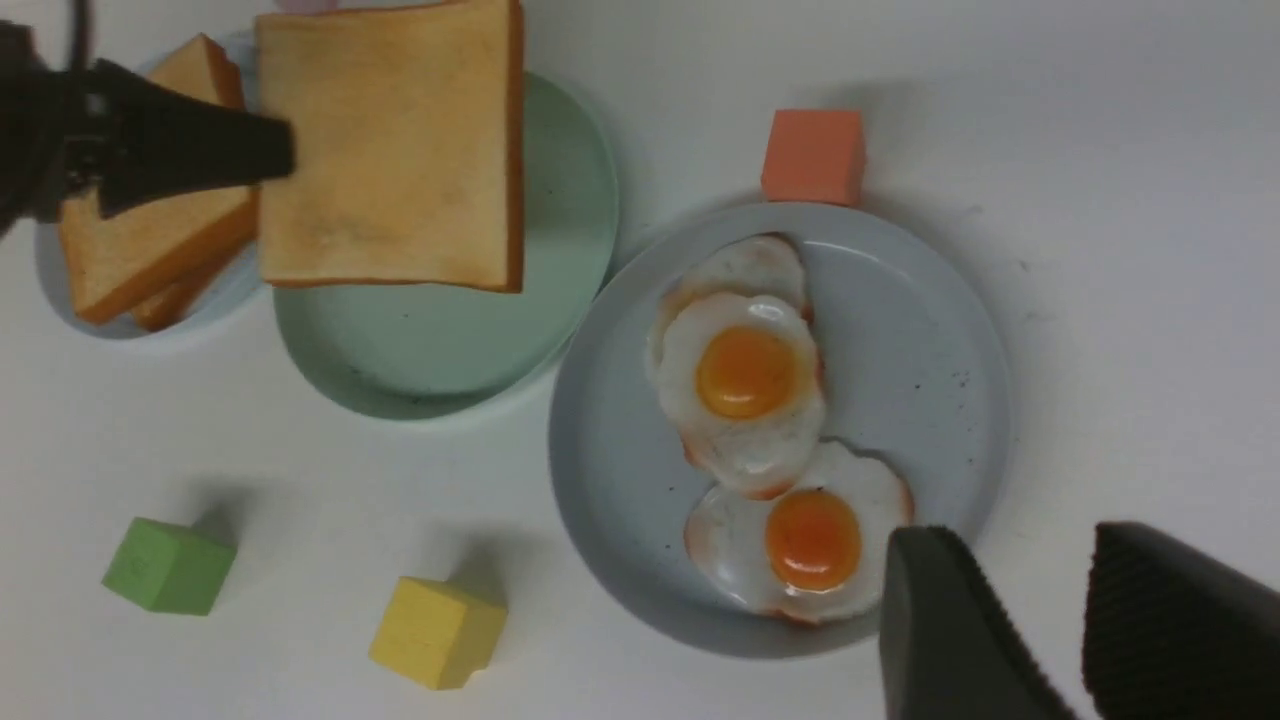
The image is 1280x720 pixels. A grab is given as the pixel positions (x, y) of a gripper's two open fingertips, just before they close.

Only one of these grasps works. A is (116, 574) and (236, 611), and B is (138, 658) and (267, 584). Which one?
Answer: A

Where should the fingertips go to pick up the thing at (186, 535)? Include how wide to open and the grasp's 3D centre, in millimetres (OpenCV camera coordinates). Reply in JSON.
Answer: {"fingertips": [[163, 653], [250, 506]], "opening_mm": 78, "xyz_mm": [-217, 98, 437]}

